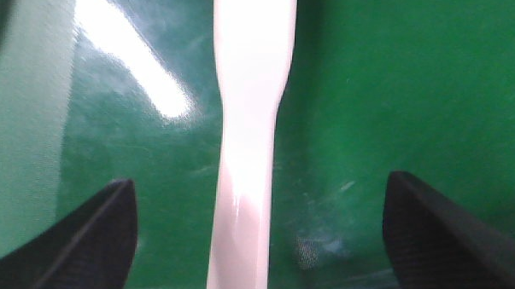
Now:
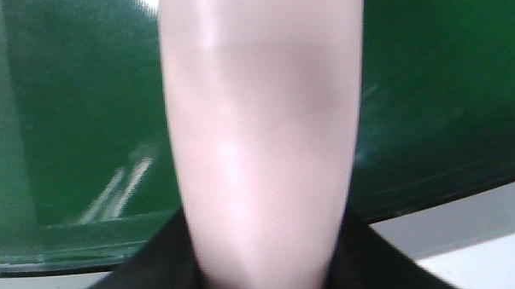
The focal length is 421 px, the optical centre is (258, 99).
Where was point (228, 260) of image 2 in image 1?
moved
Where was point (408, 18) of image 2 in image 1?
[377, 132]
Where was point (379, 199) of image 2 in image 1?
[353, 284]
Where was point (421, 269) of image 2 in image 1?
on the gripper
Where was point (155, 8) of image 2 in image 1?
[190, 105]
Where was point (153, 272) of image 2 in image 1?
on the gripper
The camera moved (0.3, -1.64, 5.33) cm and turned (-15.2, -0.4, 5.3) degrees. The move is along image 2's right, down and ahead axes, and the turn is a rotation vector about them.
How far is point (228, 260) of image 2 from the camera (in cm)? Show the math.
In image 1: it moved, so can't triangulate
Depth ~ 8.2 cm
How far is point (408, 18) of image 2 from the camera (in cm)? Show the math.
In image 1: (377, 132)
Lens distortion: small
Corrected for the turn = (377, 132) rotated by (15.2, 0.4, -5.3) degrees = (380, 8)
Disparity in x = 380 - 408 = -28 px
Pixels from centre = 380 - 258 = 122 px
Depth = (focal length * move right - pixels from centre * move ahead) / disparity = (421 * 0.3 - 122 * 5.33) / (-28) = (126.3 - 650.26) / (-28) = -523.96 / (-28) = 18.7 cm
